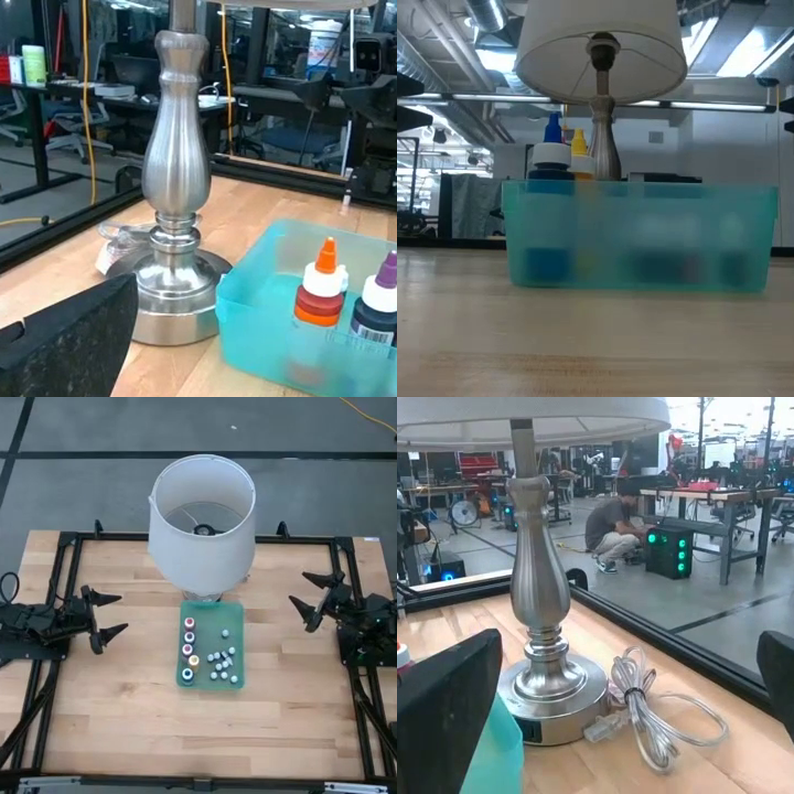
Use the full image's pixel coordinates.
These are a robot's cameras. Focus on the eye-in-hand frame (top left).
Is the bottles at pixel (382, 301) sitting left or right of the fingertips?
Right

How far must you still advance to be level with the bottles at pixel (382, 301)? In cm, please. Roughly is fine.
15 centimeters

